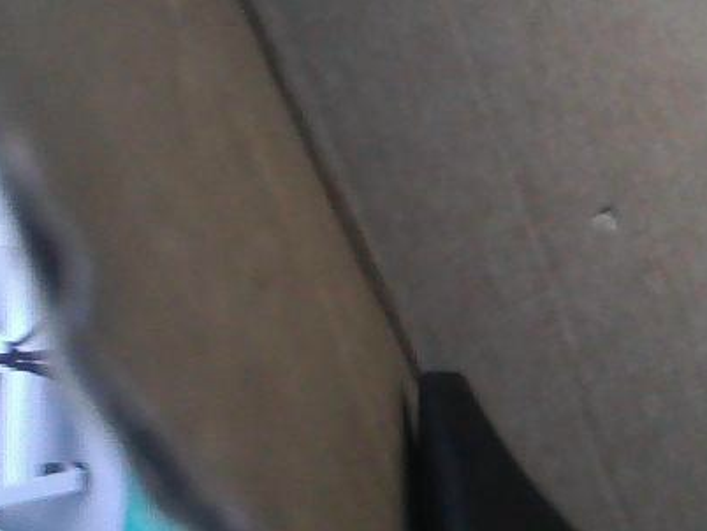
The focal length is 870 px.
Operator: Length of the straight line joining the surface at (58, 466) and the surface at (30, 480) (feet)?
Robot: 0.3 ft
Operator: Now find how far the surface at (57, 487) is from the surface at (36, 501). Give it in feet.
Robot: 0.6 ft
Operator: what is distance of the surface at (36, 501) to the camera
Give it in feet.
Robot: 8.1 ft
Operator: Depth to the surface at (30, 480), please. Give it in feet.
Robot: 7.6 ft
